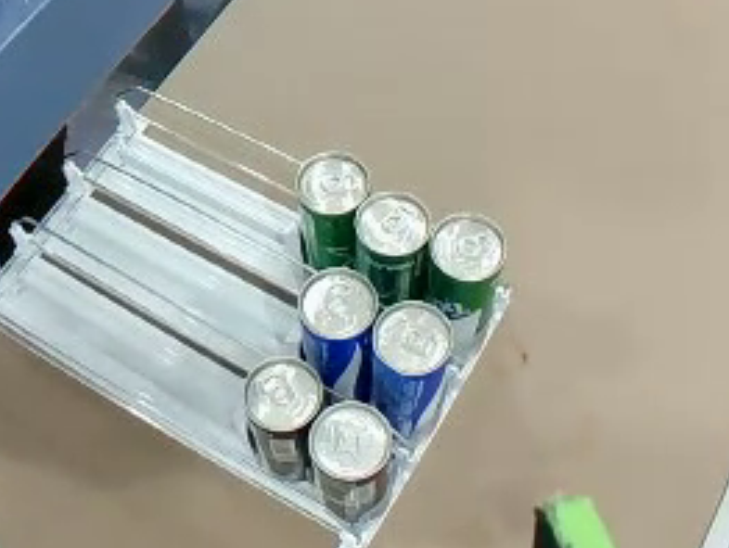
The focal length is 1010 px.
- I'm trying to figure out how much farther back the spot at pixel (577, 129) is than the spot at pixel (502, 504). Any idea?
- 15.7 centimeters
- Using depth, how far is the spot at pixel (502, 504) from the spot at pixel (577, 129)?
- 35.0 centimeters
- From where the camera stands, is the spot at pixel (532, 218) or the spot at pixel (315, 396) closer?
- the spot at pixel (315, 396)
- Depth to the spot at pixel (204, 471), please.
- 73.4 centimeters
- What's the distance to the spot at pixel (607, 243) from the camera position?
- 82.9 centimeters
